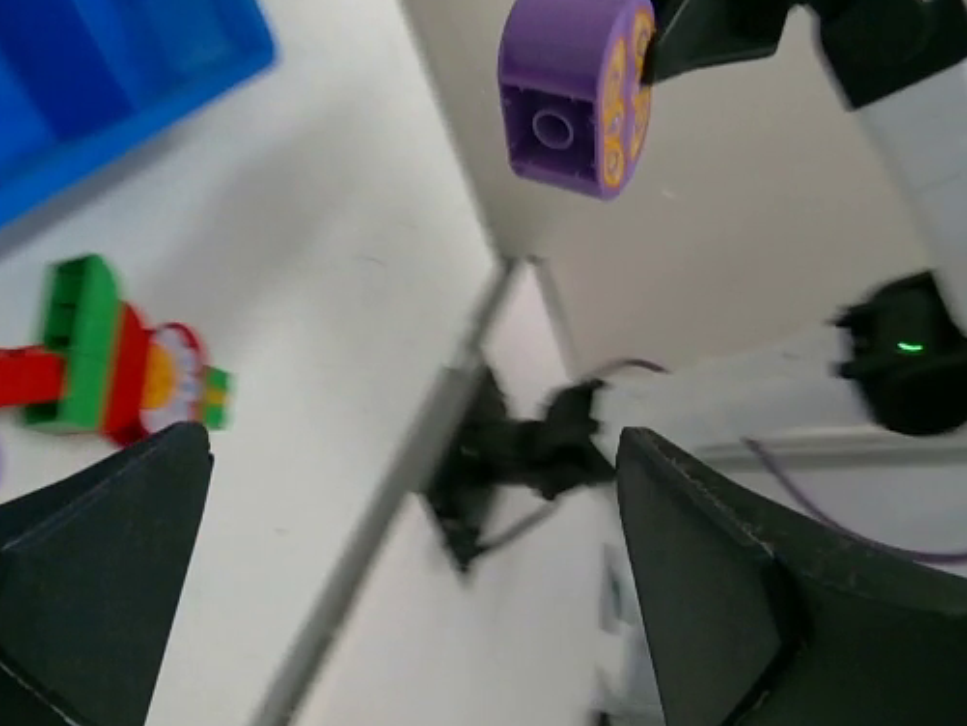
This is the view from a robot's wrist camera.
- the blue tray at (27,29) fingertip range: 29.8 centimeters
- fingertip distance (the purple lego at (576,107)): 12.1 centimeters
